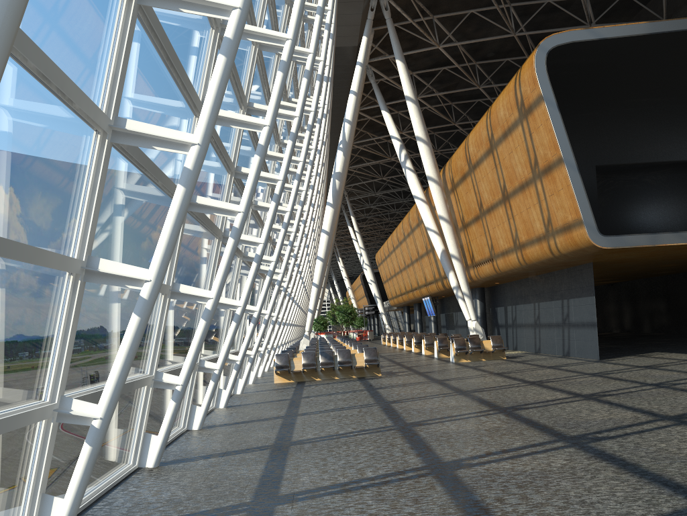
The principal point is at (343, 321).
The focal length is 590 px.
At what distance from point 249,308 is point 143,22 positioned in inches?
315

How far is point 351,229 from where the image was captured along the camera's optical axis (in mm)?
61925

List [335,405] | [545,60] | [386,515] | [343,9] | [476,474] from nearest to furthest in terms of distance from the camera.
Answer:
[386,515]
[476,474]
[335,405]
[545,60]
[343,9]

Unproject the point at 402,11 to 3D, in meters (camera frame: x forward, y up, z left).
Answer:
(25.56, 13.40, -2.57)

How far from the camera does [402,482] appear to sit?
5826mm

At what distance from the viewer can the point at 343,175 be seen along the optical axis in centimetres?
2432

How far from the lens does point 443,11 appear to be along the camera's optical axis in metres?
30.4

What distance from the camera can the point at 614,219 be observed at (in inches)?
901

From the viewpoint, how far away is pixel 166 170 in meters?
6.51

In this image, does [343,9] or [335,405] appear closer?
[335,405]

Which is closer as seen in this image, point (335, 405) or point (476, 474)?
point (476, 474)

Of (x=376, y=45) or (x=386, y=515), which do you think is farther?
(x=376, y=45)

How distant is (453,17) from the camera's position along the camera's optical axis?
3114cm

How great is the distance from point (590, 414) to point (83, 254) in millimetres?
7429

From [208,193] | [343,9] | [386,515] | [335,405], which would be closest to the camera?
[386,515]

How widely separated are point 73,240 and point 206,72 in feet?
12.4

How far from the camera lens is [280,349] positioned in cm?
2884

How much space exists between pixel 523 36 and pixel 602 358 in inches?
949

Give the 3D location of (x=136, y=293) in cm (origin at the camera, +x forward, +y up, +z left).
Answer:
(625, 30, 219)

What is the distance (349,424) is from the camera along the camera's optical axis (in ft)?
30.9

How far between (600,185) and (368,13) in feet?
37.0

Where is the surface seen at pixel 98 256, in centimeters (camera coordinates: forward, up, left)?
(504, 56, 209)

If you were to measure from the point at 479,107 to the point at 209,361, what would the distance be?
41.4 meters
